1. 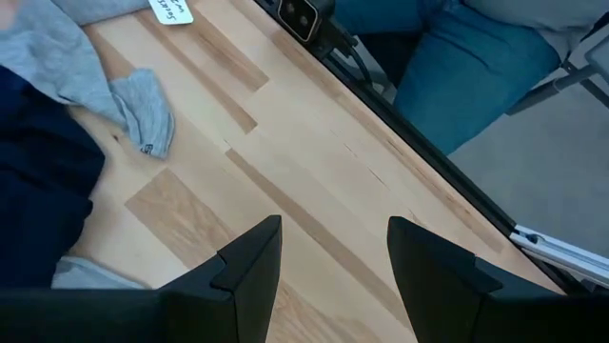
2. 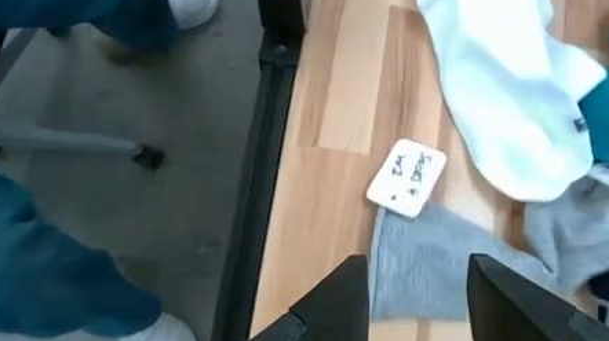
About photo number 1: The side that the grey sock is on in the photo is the left.
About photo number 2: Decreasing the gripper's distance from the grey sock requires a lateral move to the right.
